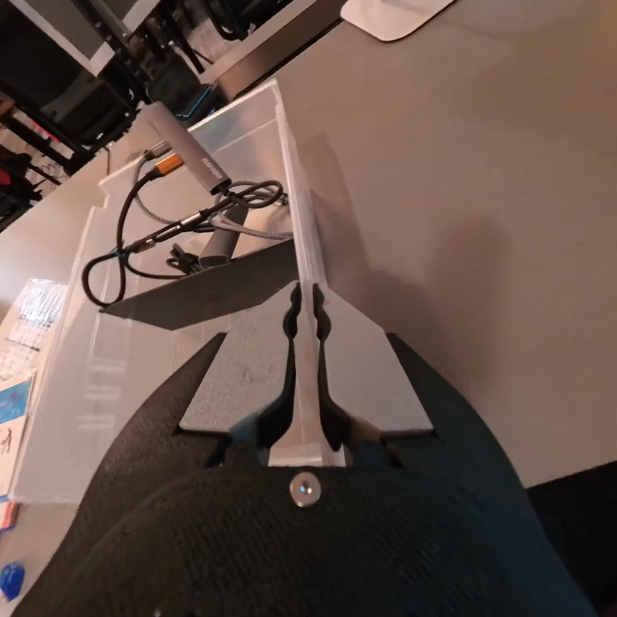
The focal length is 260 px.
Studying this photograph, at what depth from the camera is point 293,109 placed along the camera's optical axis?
36.2 cm

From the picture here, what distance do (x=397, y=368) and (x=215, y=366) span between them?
0.187ft

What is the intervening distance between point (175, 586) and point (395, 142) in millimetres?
340

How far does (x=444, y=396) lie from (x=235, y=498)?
5.8 cm

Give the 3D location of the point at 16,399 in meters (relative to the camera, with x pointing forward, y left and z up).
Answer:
(0.368, 0.415, -0.129)

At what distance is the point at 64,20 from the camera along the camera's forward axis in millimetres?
501

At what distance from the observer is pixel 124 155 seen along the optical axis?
0.522 meters

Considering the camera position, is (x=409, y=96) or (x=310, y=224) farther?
(x=409, y=96)

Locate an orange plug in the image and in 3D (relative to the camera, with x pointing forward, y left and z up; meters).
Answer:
(170, 164), at (0.196, 0.104, 0.109)

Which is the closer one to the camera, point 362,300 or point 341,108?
point 362,300

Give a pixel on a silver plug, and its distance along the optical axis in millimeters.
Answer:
(158, 148), 206 millimeters

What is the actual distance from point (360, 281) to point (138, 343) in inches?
8.92

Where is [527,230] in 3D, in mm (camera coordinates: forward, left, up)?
(197, -167, 60)

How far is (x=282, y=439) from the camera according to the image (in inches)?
8.15

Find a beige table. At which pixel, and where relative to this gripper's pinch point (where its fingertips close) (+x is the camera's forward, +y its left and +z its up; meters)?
[467, 200], offset (0.071, -0.138, 0.078)

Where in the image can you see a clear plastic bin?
(297, 200)

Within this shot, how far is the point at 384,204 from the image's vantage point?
25.3cm

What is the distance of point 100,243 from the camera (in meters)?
0.249

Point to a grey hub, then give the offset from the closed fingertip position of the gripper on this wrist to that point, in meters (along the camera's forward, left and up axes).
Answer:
(190, 150), offset (0.037, 0.086, 0.101)

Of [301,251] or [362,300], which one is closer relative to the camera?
[301,251]

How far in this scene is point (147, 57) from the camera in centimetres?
229.3

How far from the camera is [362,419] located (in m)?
0.066
